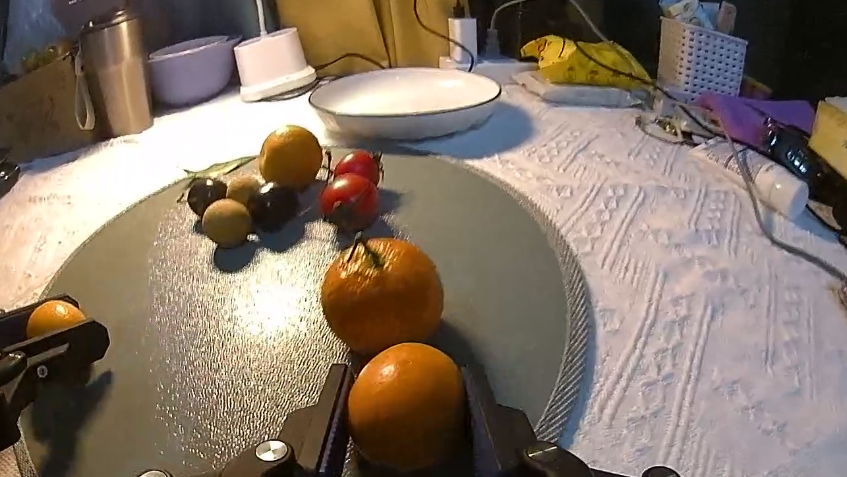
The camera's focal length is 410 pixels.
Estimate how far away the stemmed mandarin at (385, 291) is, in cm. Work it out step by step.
Physical size ~ 4.2 cm
Endpoints: (322, 308), (439, 277)
Size in the image = sqrt((439 - 322)**2 + (308 - 277)**2) = 121 px
Distance = focal length * physical size / size in the image = 410 * 4.2 / 121 = 14.2 cm
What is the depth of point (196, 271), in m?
0.195
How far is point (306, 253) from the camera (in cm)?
20.2
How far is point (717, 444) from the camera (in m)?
0.107
